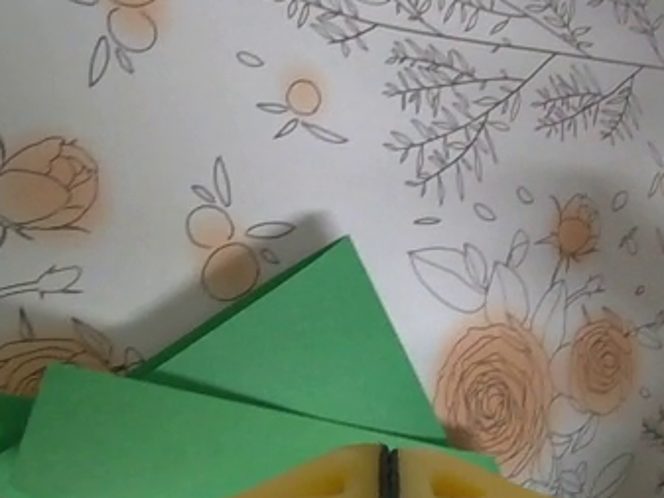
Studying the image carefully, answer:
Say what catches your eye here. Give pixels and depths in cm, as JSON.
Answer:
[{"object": "paper plane", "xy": [270, 404], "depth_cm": 15.4}]

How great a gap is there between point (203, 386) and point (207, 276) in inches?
0.87

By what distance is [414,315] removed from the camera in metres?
0.181

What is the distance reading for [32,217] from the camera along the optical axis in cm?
13.9

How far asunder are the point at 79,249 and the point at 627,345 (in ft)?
0.510

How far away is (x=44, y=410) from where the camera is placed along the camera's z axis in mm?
131

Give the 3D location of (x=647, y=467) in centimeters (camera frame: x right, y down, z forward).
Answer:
(9.1, 6.3, 22.1)

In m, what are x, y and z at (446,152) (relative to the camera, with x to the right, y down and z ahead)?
(0.029, -0.024, 0.190)

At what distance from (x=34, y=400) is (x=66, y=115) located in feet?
0.169

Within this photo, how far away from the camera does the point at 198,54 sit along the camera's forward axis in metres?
0.158

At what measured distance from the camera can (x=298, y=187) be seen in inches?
6.60

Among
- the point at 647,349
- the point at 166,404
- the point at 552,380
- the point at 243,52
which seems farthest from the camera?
the point at 647,349

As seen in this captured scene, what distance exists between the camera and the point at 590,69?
22.2 cm

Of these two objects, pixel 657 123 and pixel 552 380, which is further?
pixel 657 123

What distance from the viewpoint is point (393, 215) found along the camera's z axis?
180 mm

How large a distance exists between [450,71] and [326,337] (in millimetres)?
78

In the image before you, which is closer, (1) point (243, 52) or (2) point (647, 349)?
(1) point (243, 52)

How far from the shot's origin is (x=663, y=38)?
0.794ft
